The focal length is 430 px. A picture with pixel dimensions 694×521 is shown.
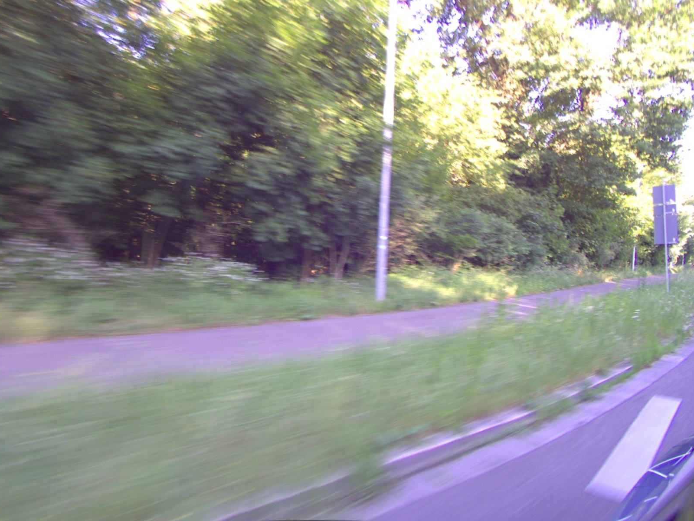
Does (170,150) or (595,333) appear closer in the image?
(595,333)

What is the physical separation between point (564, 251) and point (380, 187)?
660 inches

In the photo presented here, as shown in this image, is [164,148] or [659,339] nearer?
[164,148]

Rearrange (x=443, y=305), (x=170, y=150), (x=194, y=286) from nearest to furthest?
(x=170, y=150) < (x=194, y=286) < (x=443, y=305)

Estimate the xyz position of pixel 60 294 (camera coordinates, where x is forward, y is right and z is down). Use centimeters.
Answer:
(703, -490, 55)

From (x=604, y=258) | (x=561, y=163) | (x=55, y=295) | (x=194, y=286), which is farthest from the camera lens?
(x=604, y=258)

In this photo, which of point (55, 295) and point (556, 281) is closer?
point (55, 295)

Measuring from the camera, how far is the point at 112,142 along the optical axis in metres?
6.84

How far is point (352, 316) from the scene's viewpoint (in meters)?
8.55

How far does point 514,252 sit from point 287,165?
40.7 ft

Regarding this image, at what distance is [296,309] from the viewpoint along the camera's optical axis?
8118 millimetres

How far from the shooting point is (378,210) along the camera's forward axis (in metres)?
10.2

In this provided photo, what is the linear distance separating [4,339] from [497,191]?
765 inches

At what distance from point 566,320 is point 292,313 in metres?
4.62

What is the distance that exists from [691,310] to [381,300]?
7.82m

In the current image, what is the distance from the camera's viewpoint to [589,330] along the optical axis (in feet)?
25.6

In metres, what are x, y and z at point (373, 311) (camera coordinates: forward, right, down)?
(9.37, 0.55, 1.05)

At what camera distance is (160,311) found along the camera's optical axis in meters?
7.03

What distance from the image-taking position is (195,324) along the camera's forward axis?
6.87m

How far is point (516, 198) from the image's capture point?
2367 centimetres

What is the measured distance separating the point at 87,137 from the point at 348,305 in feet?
18.1

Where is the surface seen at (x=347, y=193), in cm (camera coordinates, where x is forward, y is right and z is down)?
(1057, -1, -157)

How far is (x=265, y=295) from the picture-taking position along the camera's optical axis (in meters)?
9.15
